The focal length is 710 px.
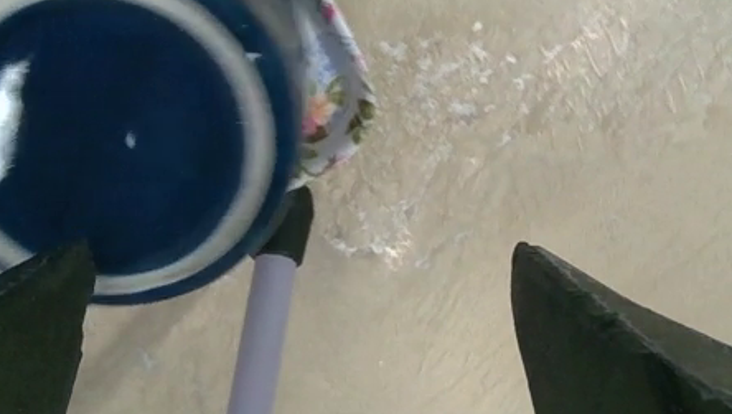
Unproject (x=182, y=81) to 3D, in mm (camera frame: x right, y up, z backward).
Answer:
(-36, 24, -135)

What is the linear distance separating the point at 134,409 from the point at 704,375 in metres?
0.238

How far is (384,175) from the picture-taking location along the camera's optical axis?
24.7 centimetres

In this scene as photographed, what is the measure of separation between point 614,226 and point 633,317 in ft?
0.549

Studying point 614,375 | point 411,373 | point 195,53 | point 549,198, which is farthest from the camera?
point 411,373

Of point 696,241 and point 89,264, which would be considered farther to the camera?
point 696,241

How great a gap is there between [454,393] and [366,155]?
0.108 m

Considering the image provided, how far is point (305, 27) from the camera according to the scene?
0.220 meters

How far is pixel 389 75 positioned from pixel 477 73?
0.029 meters

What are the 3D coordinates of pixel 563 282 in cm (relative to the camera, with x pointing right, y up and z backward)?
(3.2, -1.2, -12.0)

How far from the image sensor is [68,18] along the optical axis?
12.9 centimetres

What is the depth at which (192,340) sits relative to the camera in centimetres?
26.7

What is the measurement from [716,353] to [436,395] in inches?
8.02

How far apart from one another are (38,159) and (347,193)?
12.3 centimetres

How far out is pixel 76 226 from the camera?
0.146 metres

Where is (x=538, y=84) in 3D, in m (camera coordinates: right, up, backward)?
(0.058, 0.042, -0.239)

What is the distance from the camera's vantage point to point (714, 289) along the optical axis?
281 millimetres

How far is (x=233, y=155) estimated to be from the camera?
14.1 cm

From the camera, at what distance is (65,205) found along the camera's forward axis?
14.4 cm

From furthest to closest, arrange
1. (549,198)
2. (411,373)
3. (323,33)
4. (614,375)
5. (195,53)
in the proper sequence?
(411,373)
(549,198)
(323,33)
(195,53)
(614,375)

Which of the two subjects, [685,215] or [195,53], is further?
[685,215]

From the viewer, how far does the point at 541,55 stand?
23.4 centimetres
